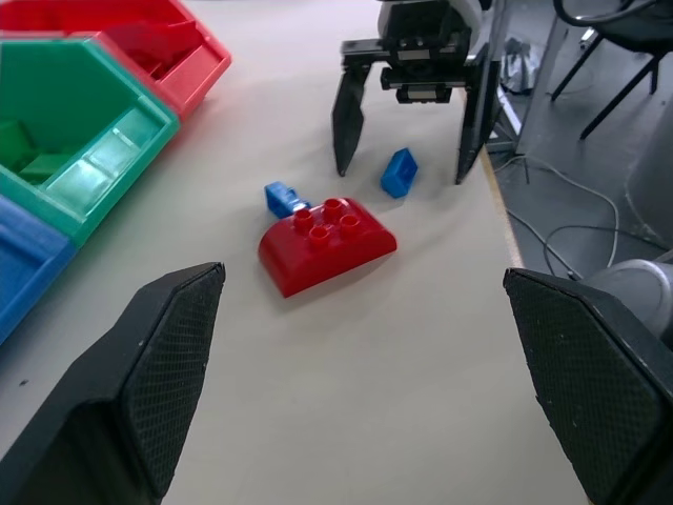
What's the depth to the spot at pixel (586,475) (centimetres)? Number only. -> 7
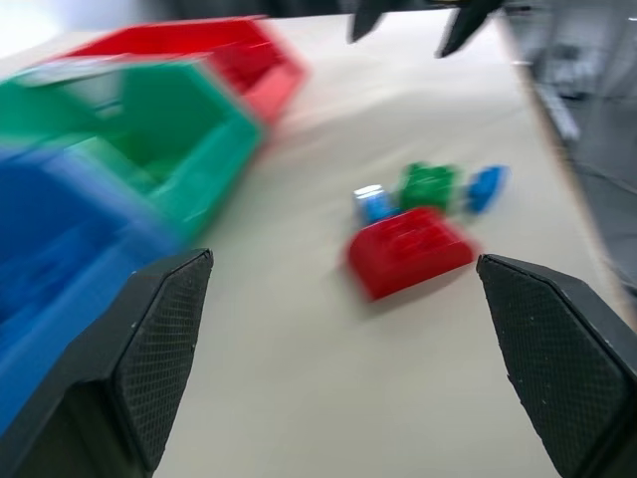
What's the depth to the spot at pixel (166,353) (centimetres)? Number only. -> 7
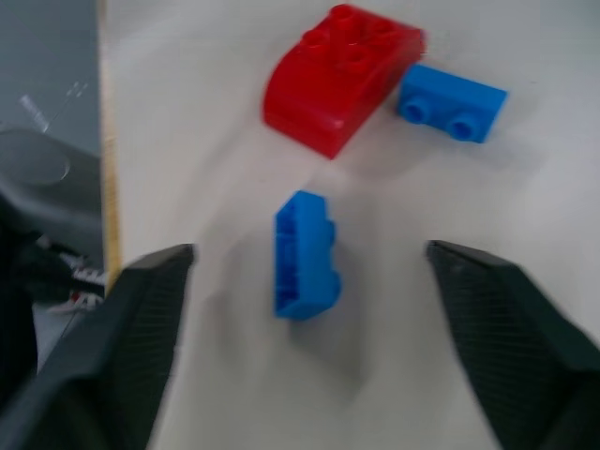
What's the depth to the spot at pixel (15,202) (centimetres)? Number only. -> 30
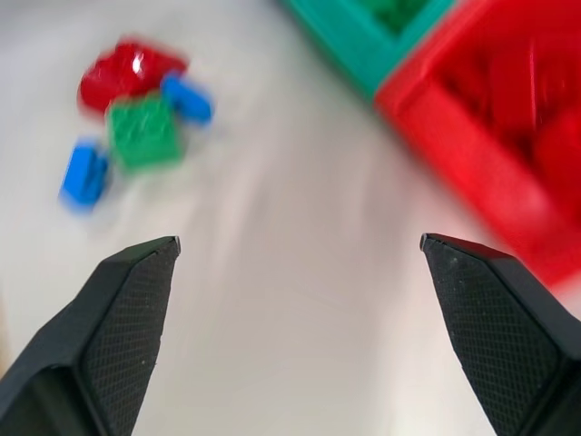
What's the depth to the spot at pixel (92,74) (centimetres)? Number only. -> 19
